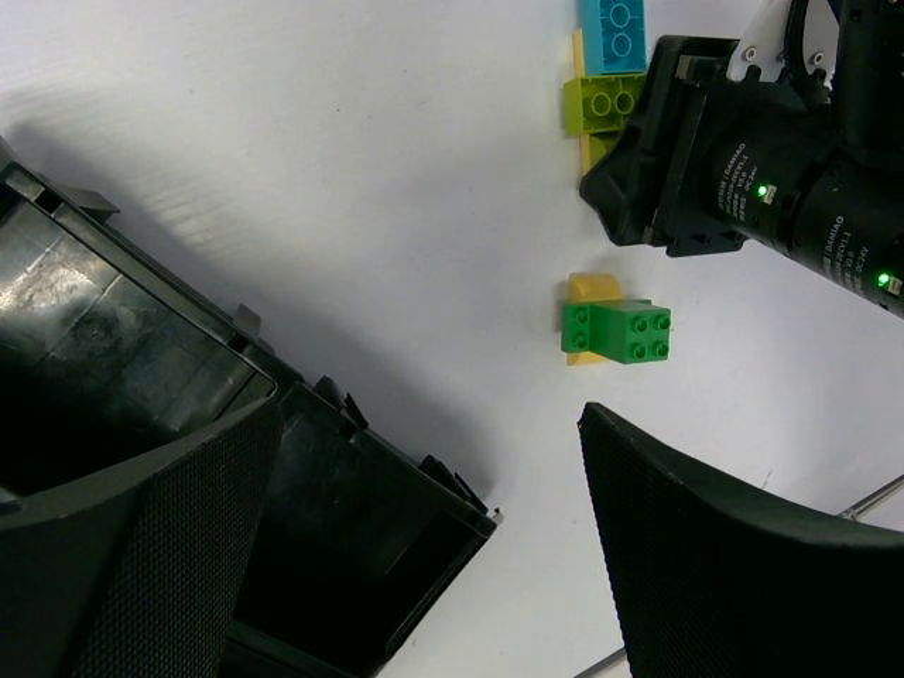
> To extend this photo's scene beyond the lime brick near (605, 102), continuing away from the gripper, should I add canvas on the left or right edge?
right
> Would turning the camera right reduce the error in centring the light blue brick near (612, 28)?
yes
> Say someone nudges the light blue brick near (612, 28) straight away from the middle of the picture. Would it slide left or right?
right
